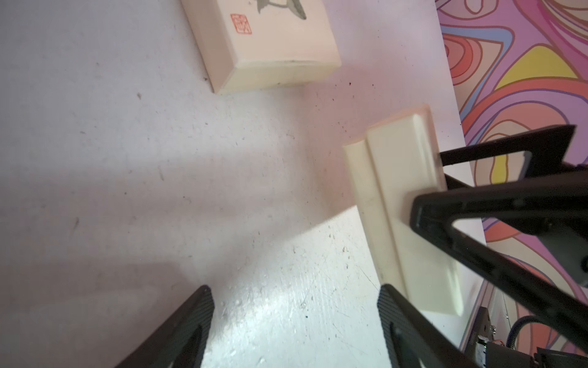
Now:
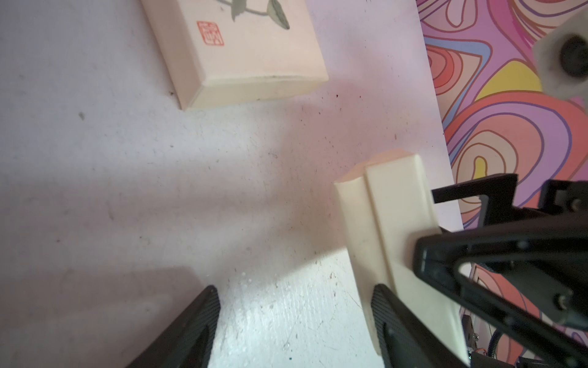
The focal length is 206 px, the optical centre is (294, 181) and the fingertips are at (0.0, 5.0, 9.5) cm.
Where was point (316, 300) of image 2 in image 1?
[329, 268]
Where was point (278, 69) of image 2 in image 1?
[296, 55]
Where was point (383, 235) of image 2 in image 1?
[383, 193]
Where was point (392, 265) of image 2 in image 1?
[392, 222]
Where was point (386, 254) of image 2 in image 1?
[387, 211]
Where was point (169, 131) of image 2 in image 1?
[204, 111]
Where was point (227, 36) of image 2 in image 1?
[254, 26]
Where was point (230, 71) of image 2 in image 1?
[257, 56]
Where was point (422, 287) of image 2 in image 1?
[419, 241]
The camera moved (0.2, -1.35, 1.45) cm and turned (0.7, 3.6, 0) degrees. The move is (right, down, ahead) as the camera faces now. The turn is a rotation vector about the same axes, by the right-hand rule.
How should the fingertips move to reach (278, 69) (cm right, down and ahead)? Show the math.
In image 1: (296, 55)
Lens distortion: small, but non-square pixels can throw off triangulation
Depth by eye ≈ 10.5 cm
Right of the camera ≈ -0.8 cm
Down from the camera ≈ -5.3 cm
From the fingertips = (right, down, depth) - fingertips = (-0.8, -5.3, 10.5) - (0.0, 5.0, 9.5) = (-0.8, -10.3, 1.0) cm
Would closing now pinch that exact spot? no
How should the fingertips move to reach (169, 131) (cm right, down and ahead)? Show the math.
In image 1: (204, 111)
Lens distortion: small
With the camera's turn undone = (204, 111) rotated by (-0.7, -3.6, 0) degrees = (189, 112)
Parallax in x = 189 - 169 = 20 px
Pixels from centre = 189 - 294 = -105 px
Depth = (focal length * move right - pixels from centre * move ahead) / parallax = (206 * 0.2 - (-105) * 1.45) / 20 = (41.2 - (-152.25)) / 20 = 193.45 / 20 = 9.7 cm
Right of the camera = (x - centre x) * depth / focal length = (169 - 294) * 9.7 / 206 = -5.9 cm
Down from the camera = (y - centre y) * depth / focal length = (131 - 181) * 9.7 / 206 = -2.4 cm
From the fingertips = (right, down, depth) - fingertips = (-5.9, -2.4, 9.7) - (0.0, 5.0, 9.5) = (-5.9, -7.4, 0.2) cm
Would closing now pinch that exact spot? no
